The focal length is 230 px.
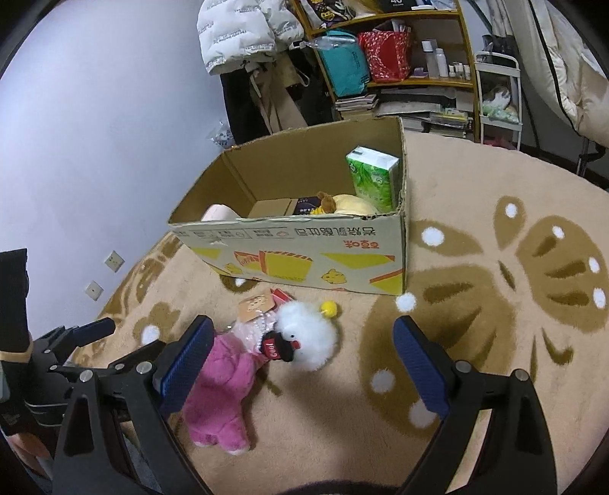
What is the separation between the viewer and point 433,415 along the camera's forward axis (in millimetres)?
130

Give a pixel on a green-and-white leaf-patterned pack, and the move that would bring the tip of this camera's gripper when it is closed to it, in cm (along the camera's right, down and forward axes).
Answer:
(375,183), offset (7.1, -10.6, 9.3)

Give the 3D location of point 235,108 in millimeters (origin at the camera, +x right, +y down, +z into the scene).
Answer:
(-335, -702, 957)

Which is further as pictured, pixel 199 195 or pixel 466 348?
pixel 199 195

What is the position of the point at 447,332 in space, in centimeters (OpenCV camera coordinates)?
(12.5, 6.9, 16.8)

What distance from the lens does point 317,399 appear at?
17.5 centimetres

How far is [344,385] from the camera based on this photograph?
0.579 ft

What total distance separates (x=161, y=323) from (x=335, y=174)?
32.4 cm

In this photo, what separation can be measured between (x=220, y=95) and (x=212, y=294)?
4.190 feet

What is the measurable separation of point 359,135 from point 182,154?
3.843ft

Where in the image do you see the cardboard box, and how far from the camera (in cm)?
[305, 259], 20.0 cm

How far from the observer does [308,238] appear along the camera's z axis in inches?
6.73

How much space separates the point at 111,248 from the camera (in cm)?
91.4

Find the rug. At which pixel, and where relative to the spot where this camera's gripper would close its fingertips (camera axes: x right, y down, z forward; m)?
[476,183], offset (0.242, -0.134, 0.126)

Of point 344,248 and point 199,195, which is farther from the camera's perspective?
point 199,195

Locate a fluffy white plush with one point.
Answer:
(308, 339)

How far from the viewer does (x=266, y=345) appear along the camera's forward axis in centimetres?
18.4

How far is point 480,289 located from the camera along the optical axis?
17.5 centimetres

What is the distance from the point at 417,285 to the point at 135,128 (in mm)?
1302

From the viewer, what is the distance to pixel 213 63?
63.4cm

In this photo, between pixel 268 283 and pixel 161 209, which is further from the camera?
pixel 161 209
